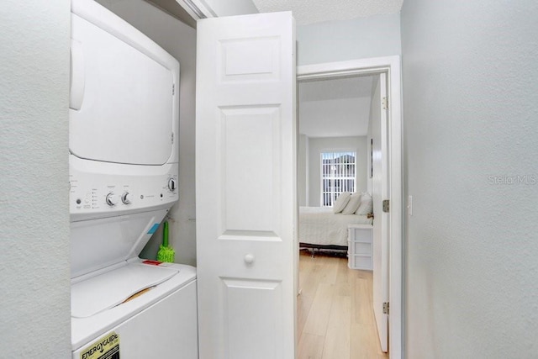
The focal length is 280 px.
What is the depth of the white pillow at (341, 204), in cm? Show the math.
Endpoints: (348, 192), (335, 213)
Physical size ≈ 40.3 cm
Apparent size = √((348 - 335)² + (213 - 192)²) = 25 px
Distance = focal length × physical size / apparent size = 280 × 40.3 / 25 = 451.4 cm
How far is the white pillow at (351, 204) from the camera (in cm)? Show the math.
Endpoints: (359, 192), (347, 214)
Physical size ≈ 39.6 cm
Apparent size = √((359 - 347)² + (214 - 192)²) = 25 px
Distance = focal length × physical size / apparent size = 280 × 39.6 / 25 = 443.5 cm
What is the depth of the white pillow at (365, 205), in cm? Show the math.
Endpoints: (368, 193), (359, 215)
Physical size ≈ 36.8 cm
Apparent size = √((368 - 359)² + (215 - 193)²) = 24 px
Distance = focal length × physical size / apparent size = 280 × 36.8 / 24 = 429.3 cm
